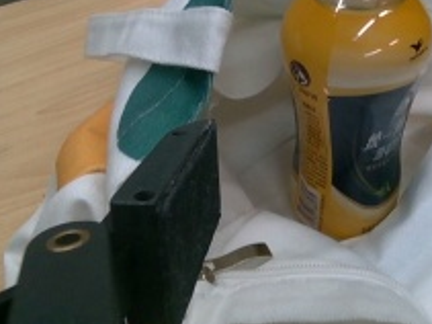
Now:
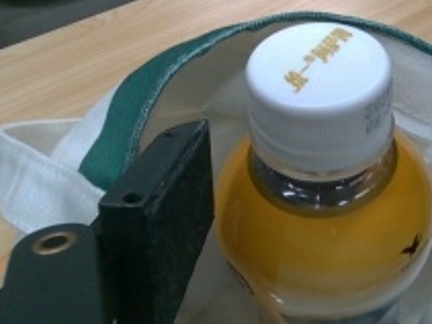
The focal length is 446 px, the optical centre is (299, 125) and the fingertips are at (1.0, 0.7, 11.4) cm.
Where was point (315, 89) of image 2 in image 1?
out of view
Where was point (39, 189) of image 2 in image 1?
[152, 28]
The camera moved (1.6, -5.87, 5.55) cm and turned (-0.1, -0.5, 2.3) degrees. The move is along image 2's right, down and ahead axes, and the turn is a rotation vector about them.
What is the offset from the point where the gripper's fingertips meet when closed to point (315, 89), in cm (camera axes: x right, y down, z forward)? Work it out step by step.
Match in image 1: out of view, so can't triangulate
Depth ≈ 8.3 cm
Right of the camera = (x - centre x) × depth / focal length = (315 - 299) × 8.3 / 446 = 0.3 cm
Down from the camera = (y - centre y) × depth / focal length = (89 - 125) × 8.3 / 446 = -0.7 cm
Offset = (right, down, depth) - fingertips = (0.3, -0.7, 8.3) - (1.0, 0.7, 11.4) = (-0.7, -1.4, -3.1) cm
Between the fingers? no
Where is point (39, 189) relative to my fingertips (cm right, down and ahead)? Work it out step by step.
Match in image 1: (152, 28)
Lens distortion: small
With the camera's turn undone = (152, 28) rotated by (0.1, 0.5, -2.3) degrees = (152, 33)
Disparity in y = 33 - 189 = -156 px
Pixels from centre = 33 - 125 = -92 px
Depth = (focal length × move down - pixels from centre × move ahead) / disparity = (446 × (-5.87) - (-92) × 5.55) / (-156) = (-2618.02 - (-510.6)) / (-156) = -2107.42 / (-156) = 13.5 cm
Right of the camera = (x - centre x) × depth / focal length = (39 - 299) × 13.5 / 446 = -7.9 cm
Down from the camera = (y - centre y) × depth / focal length = (189 - 125) × 13.5 / 446 = 1.9 cm
Offset = (right, down, depth) - fingertips = (-7.9, 1.9, 13.5) - (1.0, 0.7, 11.4) = (-8.9, 1.2, 2.1) cm
Between the fingers? no
